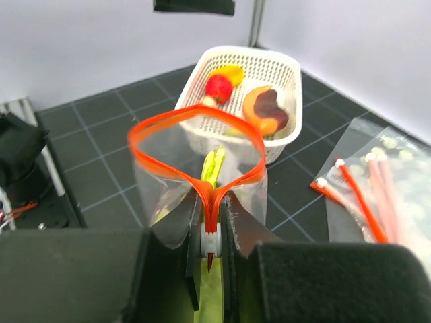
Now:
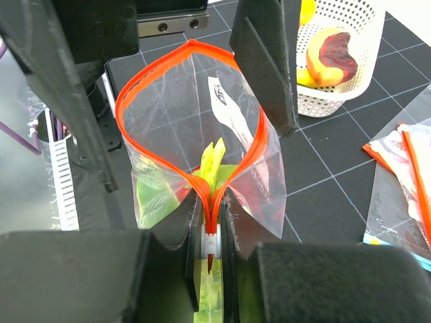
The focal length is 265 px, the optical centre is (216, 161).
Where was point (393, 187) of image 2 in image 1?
[345, 218]
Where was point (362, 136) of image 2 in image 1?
[307, 176]
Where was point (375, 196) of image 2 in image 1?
[332, 230]
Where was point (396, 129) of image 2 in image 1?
[334, 165]
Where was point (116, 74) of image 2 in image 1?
[59, 151]
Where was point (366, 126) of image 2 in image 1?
[307, 166]
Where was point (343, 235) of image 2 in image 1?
hidden
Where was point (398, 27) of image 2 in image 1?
[313, 82]
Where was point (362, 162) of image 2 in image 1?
[313, 199]
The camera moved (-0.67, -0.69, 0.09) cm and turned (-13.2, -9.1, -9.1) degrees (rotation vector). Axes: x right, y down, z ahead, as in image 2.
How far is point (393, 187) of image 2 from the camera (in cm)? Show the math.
In image 1: (345, 218)
Lens distortion: small
Without the rotation = (345, 218) rotated by (13.2, 9.1, 9.1) degrees = (390, 183)
Disparity in y = 183 - 187 = -4 px, too small to triangulate
Depth by eye ≈ 42.7 cm
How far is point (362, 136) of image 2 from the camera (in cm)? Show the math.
In image 1: (307, 176)
Lens distortion: small
Without the rotation = (307, 176) rotated by (13.2, 9.1, 9.1) degrees = (359, 133)
Disparity in x = 359 - 362 = -3 px, too small to triangulate
Depth by eye ≈ 47.8 cm
